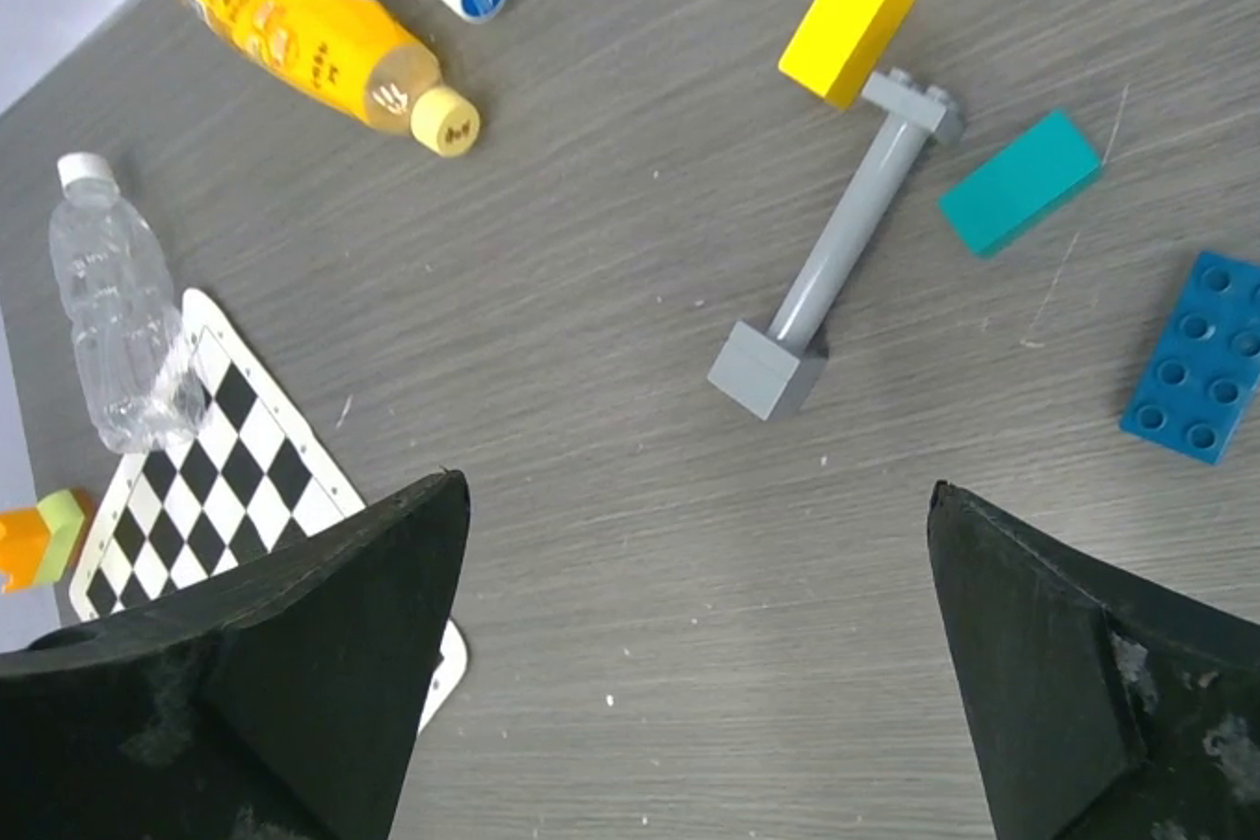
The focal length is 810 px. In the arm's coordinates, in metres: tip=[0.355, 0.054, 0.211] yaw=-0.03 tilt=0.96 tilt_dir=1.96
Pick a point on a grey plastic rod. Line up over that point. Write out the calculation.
Grey plastic rod: pixel (898, 144)
Spot straight below the gripper: (945, 435)
Error right in the image ≈ -0.012 m
Error up in the image ≈ 0.109 m
Image right, in the arm's axes = (cos(yaw), sin(yaw)) = (cos(-0.03), sin(-0.03)) = (1.000, -0.030)
Image up, in the arm's axes = (-sin(yaw), cos(yaw)) = (0.030, 1.000)
Move = error right * image right + error up * image up = -0.012 * (1.000, -0.030) + 0.109 * (0.030, 1.000) = (-0.009, 0.109) m
Goal = tip + move = (0.355, 0.054) + (-0.009, 0.109) = (0.346, 0.163) m
Distance to move = sqrt((-0.009)^2 + 0.109^2) = 0.109 m
Lined up to begin with (within 0.02 m)? 0.109 >= 0.02, so no
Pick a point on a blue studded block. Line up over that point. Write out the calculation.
Blue studded block: pixel (1238, 301)
Spot straight below the gripper: (945, 435)
Error right in the image ≈ 0.096 m
Error up in the image ≈ 0.048 m
Image right, in the arm's axes = (cos(yaw), sin(yaw)) = (cos(-0.03), sin(-0.03)) = (1.000, -0.030)
Image up, in the arm's axes = (-sin(yaw), cos(yaw)) = (0.030, 1.000)
Move = error right * image right + error up * image up = 0.096 * (1.000, -0.030) + 0.048 * (0.030, 1.000) = (0.097, 0.045) m
Goal = tip + move = (0.355, 0.054) + (0.097, 0.045) = (0.452, 0.099) m
Distance to move = sqrt(0.097^2 + 0.045^2) = 0.107 m
Lined up to begin with (within 0.02 m)? 0.107 >= 0.02, so no
